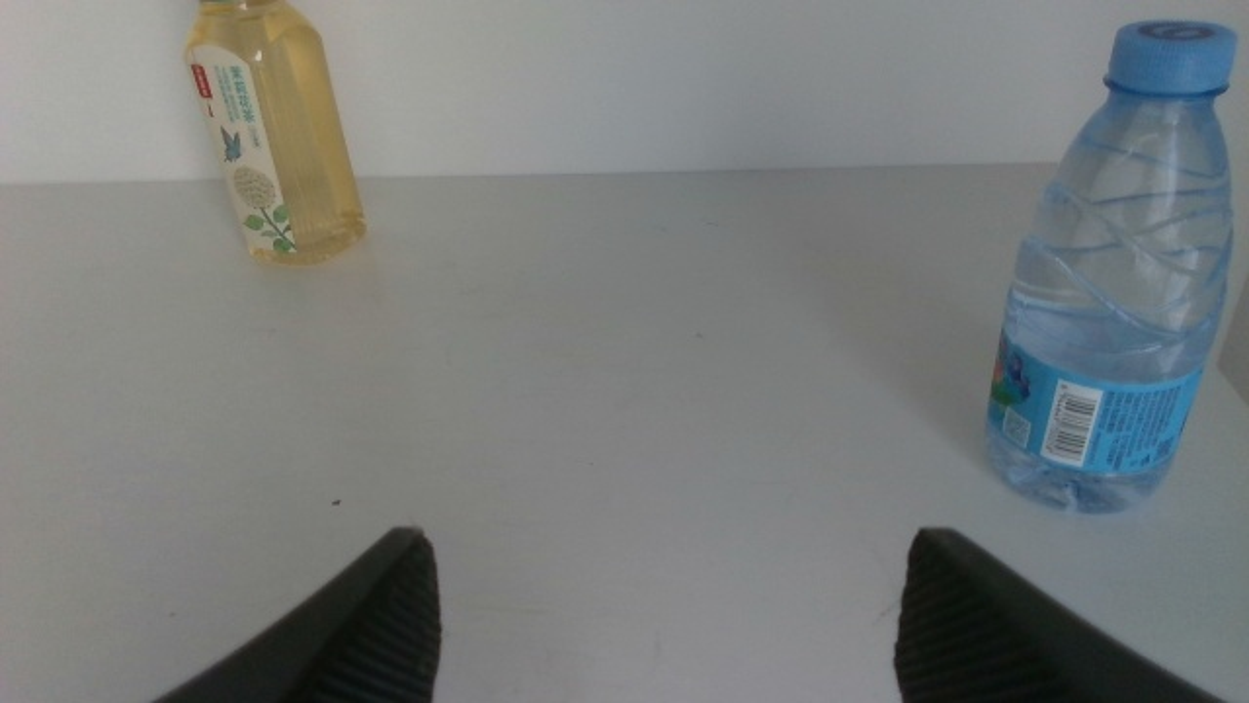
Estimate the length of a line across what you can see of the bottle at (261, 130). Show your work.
Physical size ≈ 6.8 cm
Edge pixels: (214, 142), (335, 112)
Size in the image = √((335 - 214)² + (142 - 112)²) = 125 px
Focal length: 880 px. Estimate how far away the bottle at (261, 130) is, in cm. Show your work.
Distance from the camera = focal length · physical size / size in the image = 880 · 6.8 / 125 = 47.9 cm
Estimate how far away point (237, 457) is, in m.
0.382
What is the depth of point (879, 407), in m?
0.389
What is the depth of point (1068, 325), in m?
0.293
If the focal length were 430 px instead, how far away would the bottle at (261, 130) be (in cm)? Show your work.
Distance from the camera = focal length · physical size / size in the image = 430 · 6.8 / 125 = 23.4 cm
